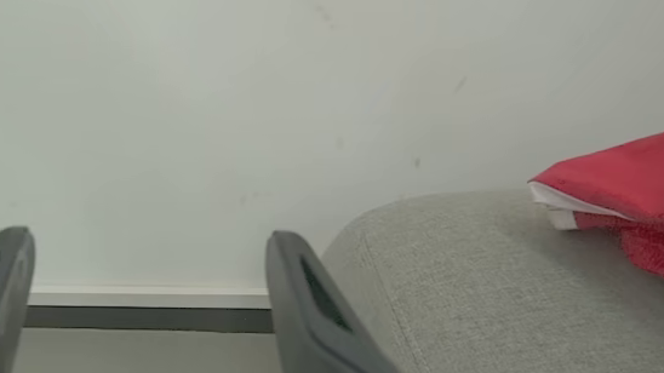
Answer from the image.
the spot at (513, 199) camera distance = 470 millimeters
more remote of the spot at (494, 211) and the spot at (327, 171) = the spot at (327, 171)
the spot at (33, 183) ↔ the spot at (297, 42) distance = 350 millimeters
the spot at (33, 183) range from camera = 655 millimeters
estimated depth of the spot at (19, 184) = 652 millimeters
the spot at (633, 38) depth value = 712 millimeters
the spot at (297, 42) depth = 644 millimeters
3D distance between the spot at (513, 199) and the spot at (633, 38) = 340 millimeters
